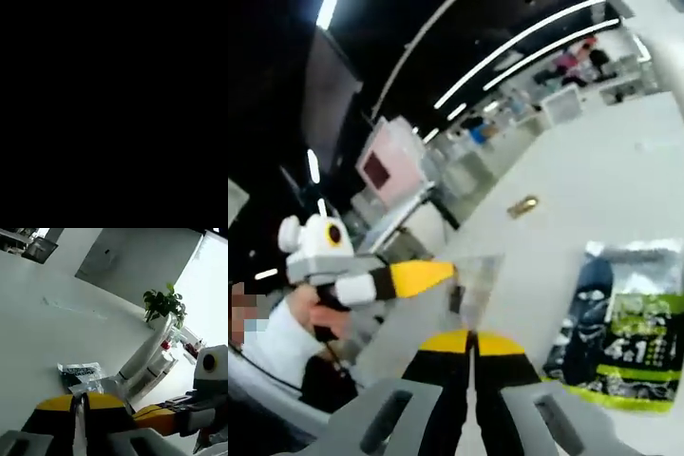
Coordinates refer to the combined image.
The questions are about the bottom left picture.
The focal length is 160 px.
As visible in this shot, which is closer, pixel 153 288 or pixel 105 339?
pixel 105 339

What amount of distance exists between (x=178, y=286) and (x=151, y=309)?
1.791 m

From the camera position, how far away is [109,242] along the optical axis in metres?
3.103

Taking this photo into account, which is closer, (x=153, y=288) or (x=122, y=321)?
(x=122, y=321)

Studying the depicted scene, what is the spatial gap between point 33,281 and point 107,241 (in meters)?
3.348

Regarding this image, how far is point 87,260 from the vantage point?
11.124 feet

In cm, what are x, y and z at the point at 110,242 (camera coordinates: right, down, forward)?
(0.8, -224.2, 309.6)

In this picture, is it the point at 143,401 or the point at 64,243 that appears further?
the point at 64,243

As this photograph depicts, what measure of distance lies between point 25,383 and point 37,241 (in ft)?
7.495

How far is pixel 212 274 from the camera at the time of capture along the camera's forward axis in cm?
212.3

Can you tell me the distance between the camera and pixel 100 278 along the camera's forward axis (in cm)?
321.2

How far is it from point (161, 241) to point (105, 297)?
7.786 ft

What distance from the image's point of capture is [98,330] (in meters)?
0.521

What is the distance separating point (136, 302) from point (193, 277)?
45.66 inches

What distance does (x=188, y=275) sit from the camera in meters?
2.371

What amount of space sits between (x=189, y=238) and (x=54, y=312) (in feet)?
9.888

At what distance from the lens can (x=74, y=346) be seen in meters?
0.355

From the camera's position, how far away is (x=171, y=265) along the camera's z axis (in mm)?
2459

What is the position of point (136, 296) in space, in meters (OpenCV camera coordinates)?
(0.431, -0.819, 2.804)

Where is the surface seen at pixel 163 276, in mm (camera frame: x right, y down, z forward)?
(924, -1117, 2544)

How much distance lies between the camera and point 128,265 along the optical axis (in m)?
2.881

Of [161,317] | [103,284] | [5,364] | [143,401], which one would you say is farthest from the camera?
[103,284]

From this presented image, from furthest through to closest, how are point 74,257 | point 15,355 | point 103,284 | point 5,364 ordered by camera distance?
point 103,284 > point 74,257 > point 15,355 > point 5,364
